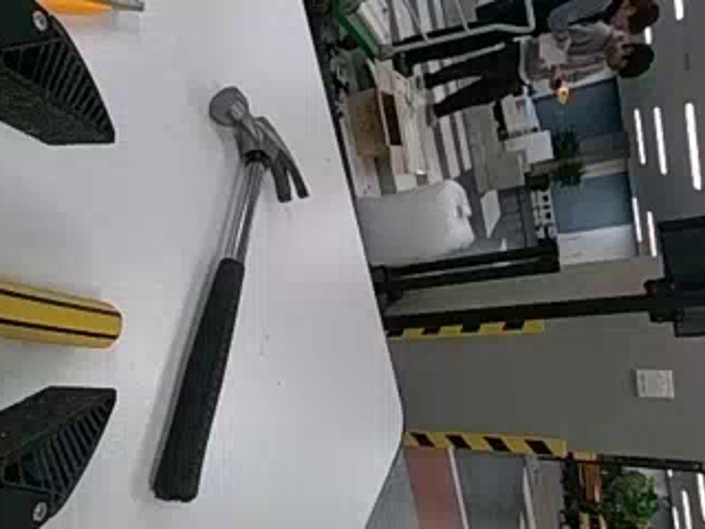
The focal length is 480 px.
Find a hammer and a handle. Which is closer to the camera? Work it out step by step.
Hammer: pixel (263, 148), depth ≈ 33.1 cm
Handle: pixel (194, 413), depth ≈ 24.9 cm
Compare the depths: 24.9 < 33.1
Answer: handle
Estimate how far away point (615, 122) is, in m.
11.07
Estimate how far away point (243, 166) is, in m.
0.34
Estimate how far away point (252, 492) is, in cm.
30.5
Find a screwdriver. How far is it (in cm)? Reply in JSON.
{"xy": [1, 309], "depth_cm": 16.8}
